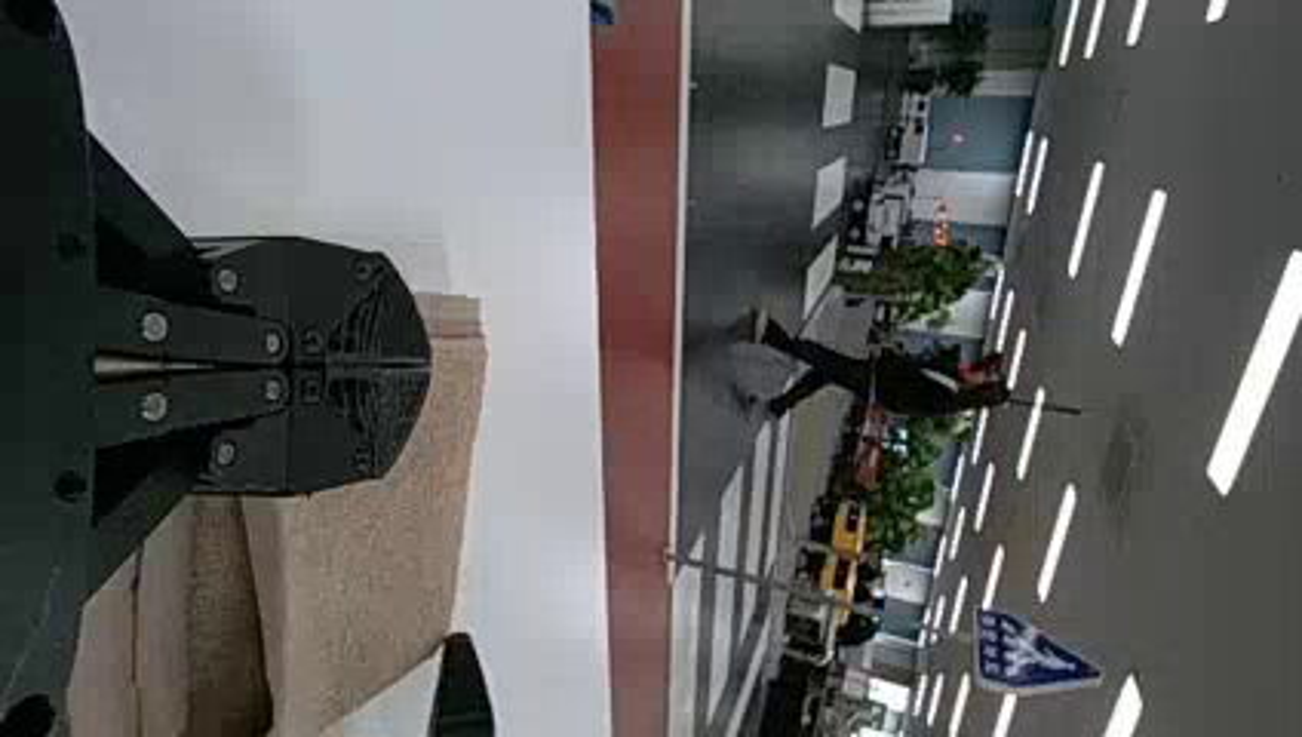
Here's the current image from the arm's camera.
- which one is more distant the white table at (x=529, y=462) or the red floor strip
Format: JSON
- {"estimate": "red floor strip"}
- which one is more distant the tan towel or the blue-and-white sign
Format: JSON
- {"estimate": "blue-and-white sign"}
- Give me the longest visible dimension of the blue-and-white sign. I need it in meters. Format: JSON
- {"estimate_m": 0.51}
